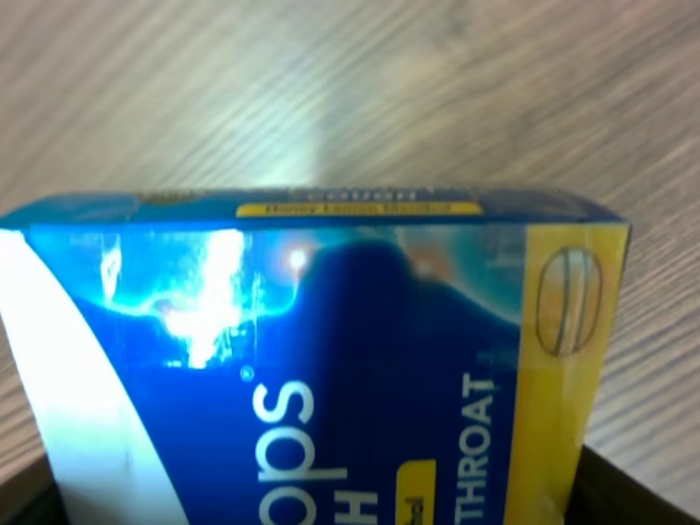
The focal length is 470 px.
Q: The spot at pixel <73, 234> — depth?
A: 2.1 inches
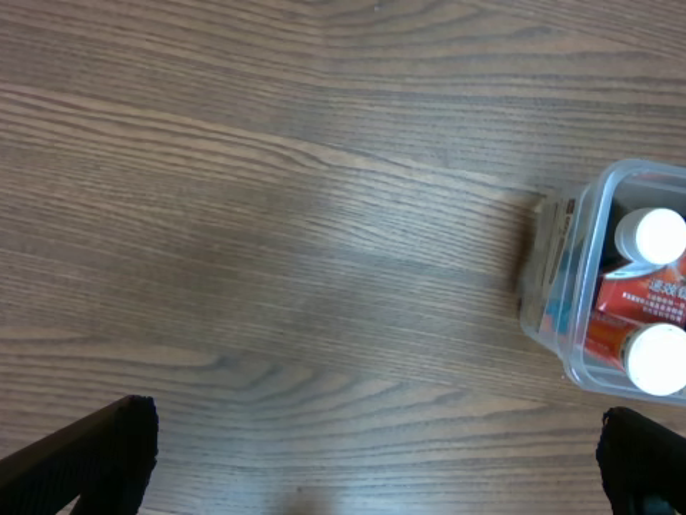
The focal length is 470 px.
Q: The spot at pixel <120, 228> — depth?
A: 13.0 inches
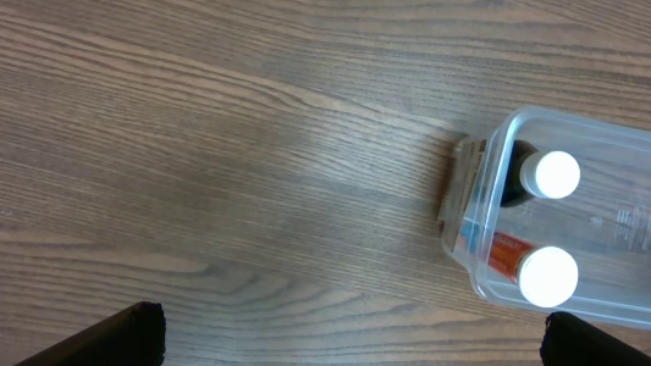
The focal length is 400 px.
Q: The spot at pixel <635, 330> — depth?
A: 14.5 inches
